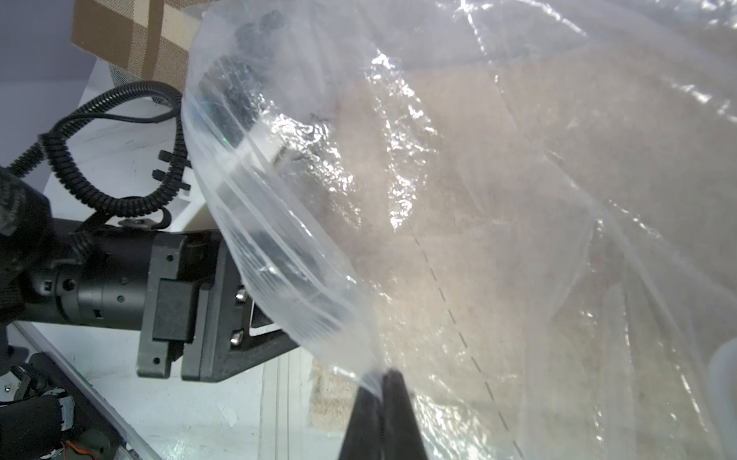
Prompt: Which is at less depth: the spot at 101,247 or the spot at 181,45?
Response: The spot at 101,247.

Prompt: What's farther from the viewpoint: the spot at 189,418 or the spot at 165,215?
Response: The spot at 189,418.

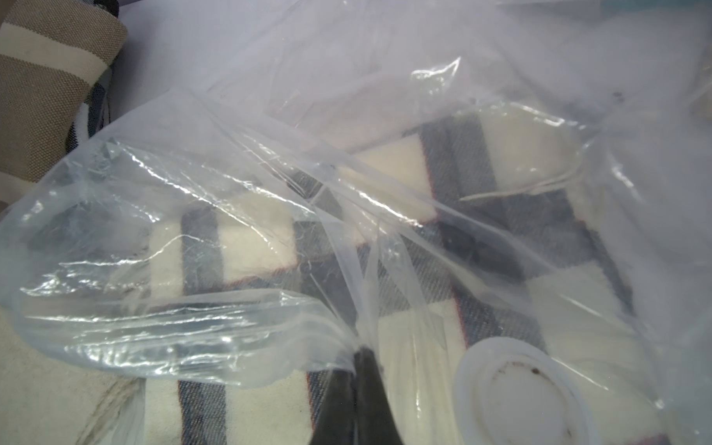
Prompt: Which is at less depth: the spot at 342,425 or the spot at 116,46?
Response: The spot at 342,425.

Prompt: What's farther from the viewpoint: the spot at 53,116 or the spot at 530,215?
Response: The spot at 53,116.

